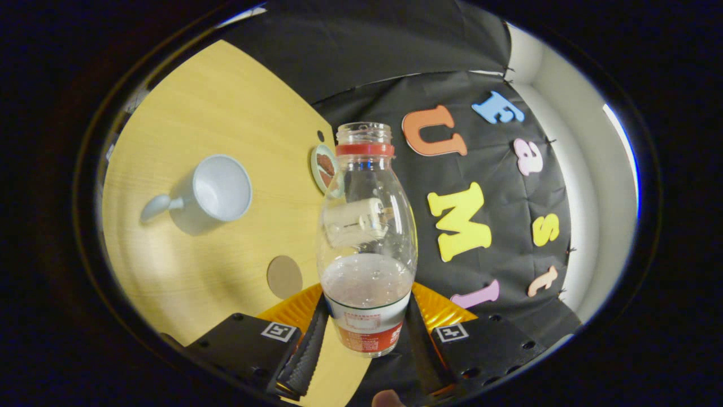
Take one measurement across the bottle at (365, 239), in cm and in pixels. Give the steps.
True size ≈ 5.7 cm
Edges: (317, 239), (416, 239)
Size in pixels = 416 - 317 = 99 px
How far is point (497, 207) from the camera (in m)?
0.747
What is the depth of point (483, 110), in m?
0.793
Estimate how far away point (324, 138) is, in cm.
75.9
